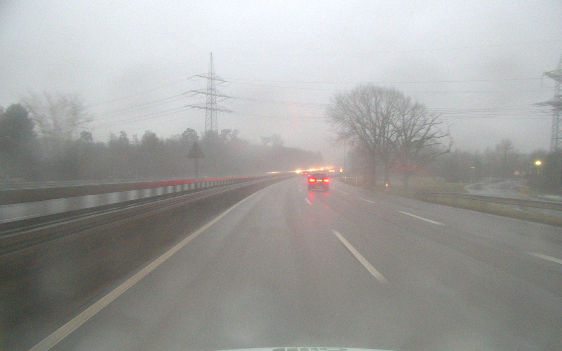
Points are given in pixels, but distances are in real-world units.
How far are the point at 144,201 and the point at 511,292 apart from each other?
29.8ft

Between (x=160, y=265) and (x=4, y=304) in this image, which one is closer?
(x=4, y=304)

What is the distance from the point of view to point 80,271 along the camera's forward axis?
22.9ft

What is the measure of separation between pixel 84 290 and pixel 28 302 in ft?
2.67

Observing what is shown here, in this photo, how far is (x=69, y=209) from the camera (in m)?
8.27

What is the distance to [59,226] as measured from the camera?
6.88 meters

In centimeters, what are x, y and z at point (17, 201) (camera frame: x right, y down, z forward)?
(-338, 34, 596)

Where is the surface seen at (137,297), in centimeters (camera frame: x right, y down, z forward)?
(-184, 148, 586)

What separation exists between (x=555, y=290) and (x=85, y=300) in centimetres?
617

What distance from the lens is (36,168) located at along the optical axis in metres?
42.7

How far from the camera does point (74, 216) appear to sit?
356 inches

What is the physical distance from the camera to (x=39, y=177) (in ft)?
138

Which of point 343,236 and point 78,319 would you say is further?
point 343,236

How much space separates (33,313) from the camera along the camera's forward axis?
16.4 feet

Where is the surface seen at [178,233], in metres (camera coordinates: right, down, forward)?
(-2.63, 1.42, 11.66)

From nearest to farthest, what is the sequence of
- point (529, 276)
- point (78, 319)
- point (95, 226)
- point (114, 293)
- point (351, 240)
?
point (78, 319) < point (114, 293) < point (529, 276) < point (95, 226) < point (351, 240)

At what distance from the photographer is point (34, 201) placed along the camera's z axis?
265 inches

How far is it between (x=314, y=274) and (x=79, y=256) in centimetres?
402

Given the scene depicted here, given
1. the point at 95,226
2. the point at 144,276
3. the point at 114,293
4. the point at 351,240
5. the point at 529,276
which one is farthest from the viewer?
the point at 351,240

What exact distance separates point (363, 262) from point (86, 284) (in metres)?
4.54

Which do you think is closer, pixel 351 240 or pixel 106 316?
pixel 106 316

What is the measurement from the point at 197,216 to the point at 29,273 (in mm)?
9378

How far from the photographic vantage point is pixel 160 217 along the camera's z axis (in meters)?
15.3
